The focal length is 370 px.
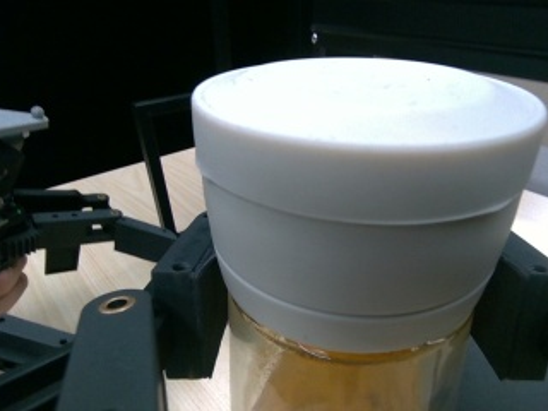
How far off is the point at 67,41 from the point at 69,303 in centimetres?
69.8

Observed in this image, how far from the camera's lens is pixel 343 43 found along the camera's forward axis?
1.081ft

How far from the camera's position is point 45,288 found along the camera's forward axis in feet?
1.036

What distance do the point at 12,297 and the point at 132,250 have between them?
0.222ft

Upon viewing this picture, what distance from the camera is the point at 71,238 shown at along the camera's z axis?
22.3 centimetres

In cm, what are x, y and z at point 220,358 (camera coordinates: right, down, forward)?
(-3.5, 10.1, 24.8)

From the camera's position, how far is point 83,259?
0.348 m

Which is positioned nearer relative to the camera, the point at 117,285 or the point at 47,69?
the point at 117,285

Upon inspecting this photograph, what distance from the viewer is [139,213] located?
41.3cm

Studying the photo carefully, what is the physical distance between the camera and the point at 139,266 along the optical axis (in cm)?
33.7

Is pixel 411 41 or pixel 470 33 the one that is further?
pixel 411 41

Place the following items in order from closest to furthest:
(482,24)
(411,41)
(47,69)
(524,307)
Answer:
(524,307), (482,24), (411,41), (47,69)

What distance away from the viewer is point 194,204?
430 millimetres

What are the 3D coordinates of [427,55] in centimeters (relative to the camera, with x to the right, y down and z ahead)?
(11.8, -11.5, 27.5)

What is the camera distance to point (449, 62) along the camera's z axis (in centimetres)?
26.3

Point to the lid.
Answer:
[365,172]

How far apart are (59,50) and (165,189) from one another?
2.138 feet

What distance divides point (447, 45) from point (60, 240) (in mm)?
284
